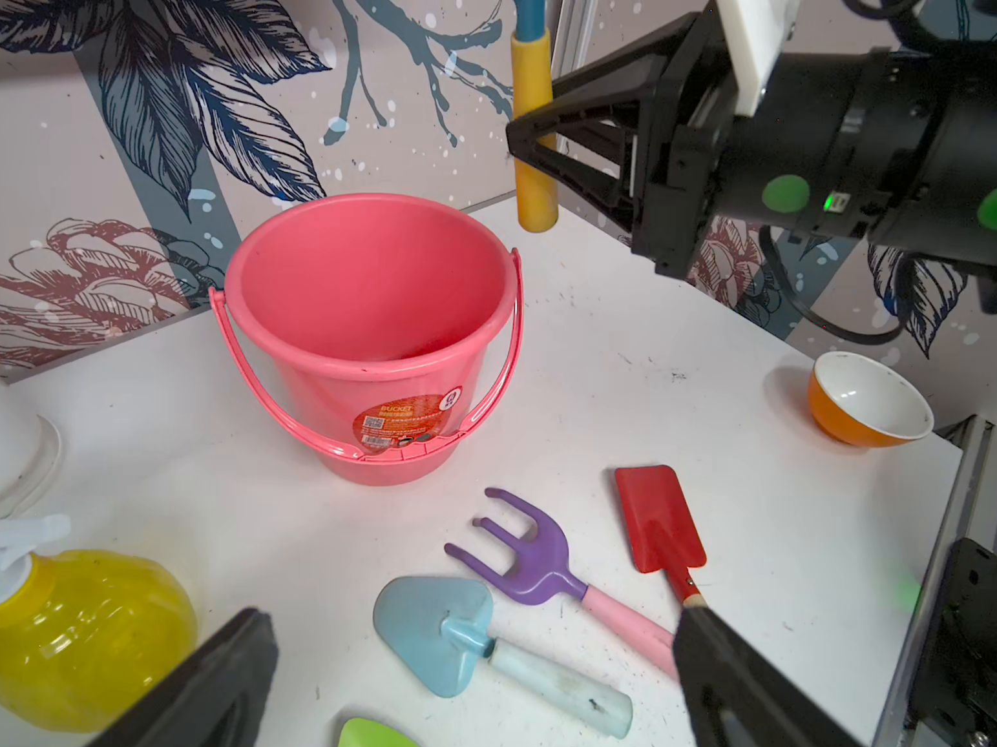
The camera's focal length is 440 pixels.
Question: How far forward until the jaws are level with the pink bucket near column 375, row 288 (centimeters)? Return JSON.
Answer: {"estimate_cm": 37.3}

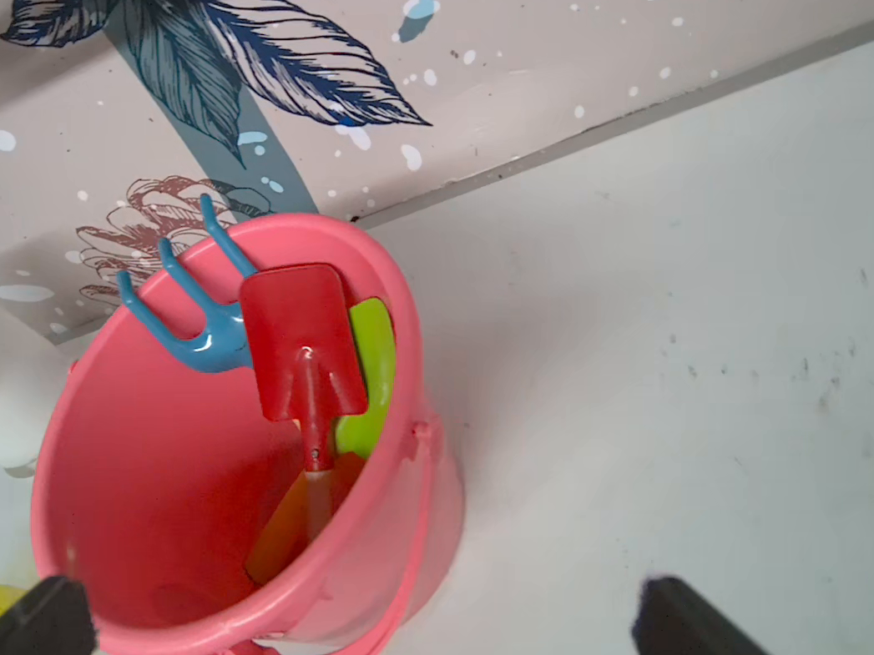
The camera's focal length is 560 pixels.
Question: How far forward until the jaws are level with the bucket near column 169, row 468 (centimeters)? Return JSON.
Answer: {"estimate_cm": 20.9}

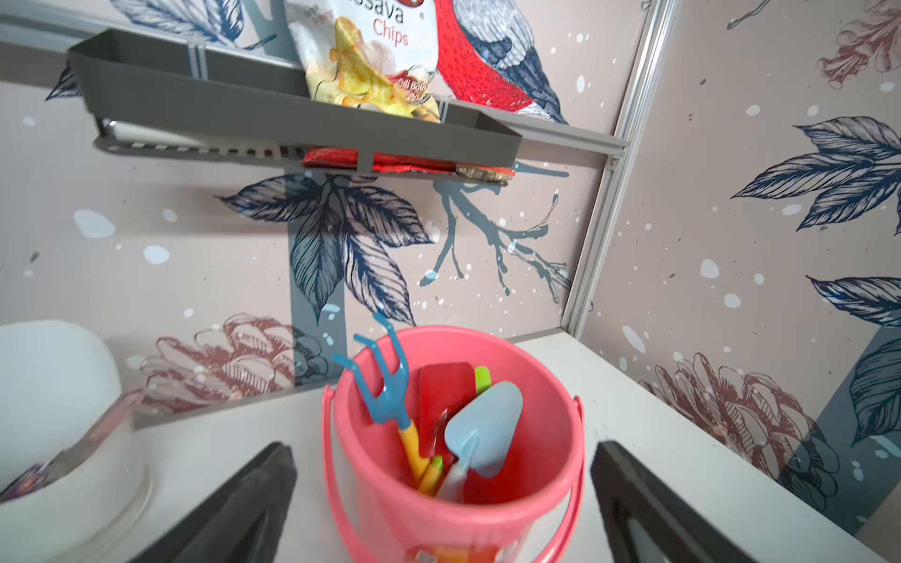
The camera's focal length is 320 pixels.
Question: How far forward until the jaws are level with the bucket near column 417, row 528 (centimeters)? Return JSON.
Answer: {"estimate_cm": 4.7}

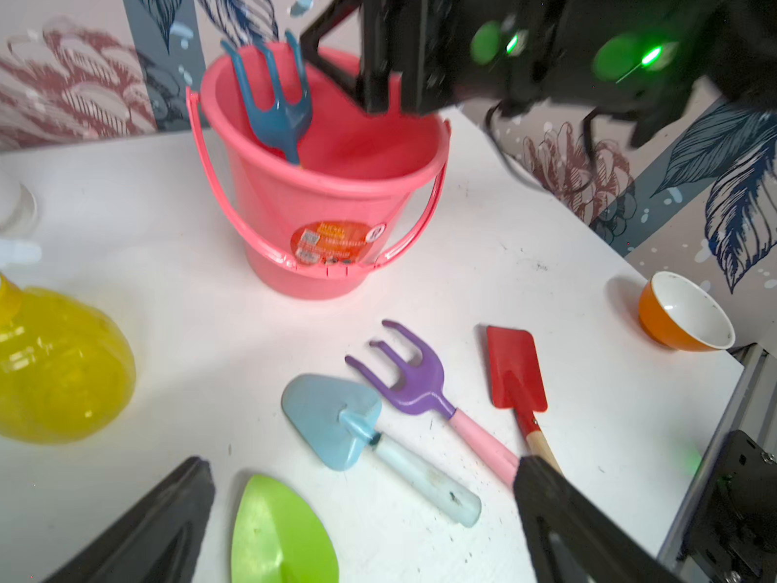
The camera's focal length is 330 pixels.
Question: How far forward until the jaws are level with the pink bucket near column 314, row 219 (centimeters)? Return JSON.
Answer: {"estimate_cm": 19.1}

